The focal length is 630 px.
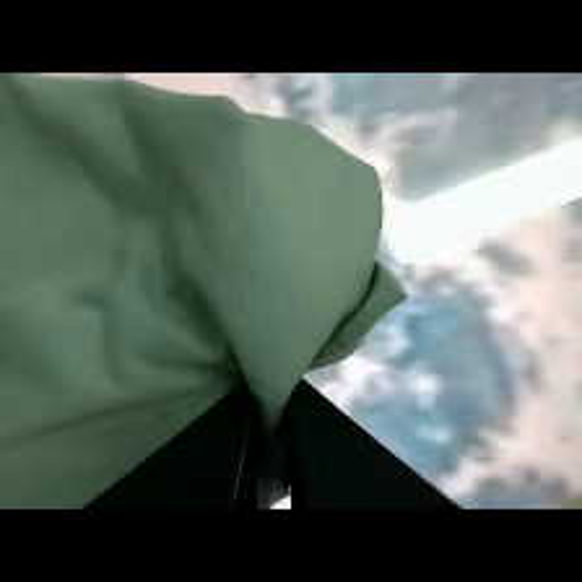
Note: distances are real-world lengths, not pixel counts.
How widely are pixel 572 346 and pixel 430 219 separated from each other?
3.16 inches

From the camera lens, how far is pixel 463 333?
0.878ft

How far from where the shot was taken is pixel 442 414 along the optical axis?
0.873 ft

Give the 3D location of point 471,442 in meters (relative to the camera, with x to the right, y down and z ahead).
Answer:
(0.085, 0.060, 0.264)

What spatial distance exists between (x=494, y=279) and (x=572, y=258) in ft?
0.109

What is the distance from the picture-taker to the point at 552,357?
0.263 m

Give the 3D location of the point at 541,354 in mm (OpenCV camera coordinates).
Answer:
(114, 23, 264)

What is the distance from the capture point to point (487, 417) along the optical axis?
0.264 meters

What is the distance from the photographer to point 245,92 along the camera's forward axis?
285 mm

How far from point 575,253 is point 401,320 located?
7.9cm

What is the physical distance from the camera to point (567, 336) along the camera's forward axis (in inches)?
10.35

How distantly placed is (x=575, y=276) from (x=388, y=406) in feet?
0.316

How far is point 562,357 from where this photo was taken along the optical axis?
0.263m

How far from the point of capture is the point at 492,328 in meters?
0.267

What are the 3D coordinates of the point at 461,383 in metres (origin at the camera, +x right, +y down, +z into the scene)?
(0.081, 0.035, 0.266)

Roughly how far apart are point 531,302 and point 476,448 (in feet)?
0.217

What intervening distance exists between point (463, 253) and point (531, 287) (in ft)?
0.103

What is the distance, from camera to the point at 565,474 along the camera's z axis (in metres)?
0.259
